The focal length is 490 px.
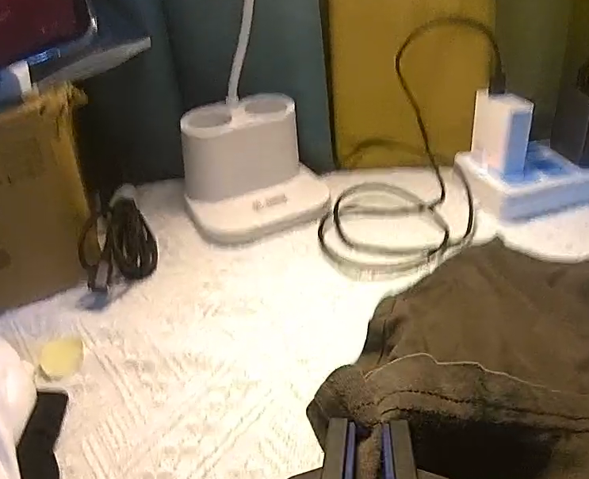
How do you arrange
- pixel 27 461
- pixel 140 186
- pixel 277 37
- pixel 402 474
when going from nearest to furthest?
pixel 402 474, pixel 27 461, pixel 277 37, pixel 140 186

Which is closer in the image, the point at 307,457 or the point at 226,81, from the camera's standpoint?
the point at 307,457

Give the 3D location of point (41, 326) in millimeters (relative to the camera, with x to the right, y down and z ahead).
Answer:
(-166, 49, 285)

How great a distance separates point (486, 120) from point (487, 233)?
92 mm

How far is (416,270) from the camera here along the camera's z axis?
303 mm

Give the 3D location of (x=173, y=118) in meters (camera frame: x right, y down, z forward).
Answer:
(-0.100, -0.099, 0.382)

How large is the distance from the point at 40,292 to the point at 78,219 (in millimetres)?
59

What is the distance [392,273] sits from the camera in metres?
0.30

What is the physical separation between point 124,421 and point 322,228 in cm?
18.4

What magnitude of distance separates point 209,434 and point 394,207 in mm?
223

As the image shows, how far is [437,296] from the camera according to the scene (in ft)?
0.87

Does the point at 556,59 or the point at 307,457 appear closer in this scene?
the point at 307,457

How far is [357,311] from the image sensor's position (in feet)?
0.91

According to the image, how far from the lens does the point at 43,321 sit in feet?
0.95

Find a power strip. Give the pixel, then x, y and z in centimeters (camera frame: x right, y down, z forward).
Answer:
[548, 168], at (20.4, -6.4, 36.1)

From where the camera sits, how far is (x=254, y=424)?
0.22 meters

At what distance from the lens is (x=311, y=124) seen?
1.319 feet

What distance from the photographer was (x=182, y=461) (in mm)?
205
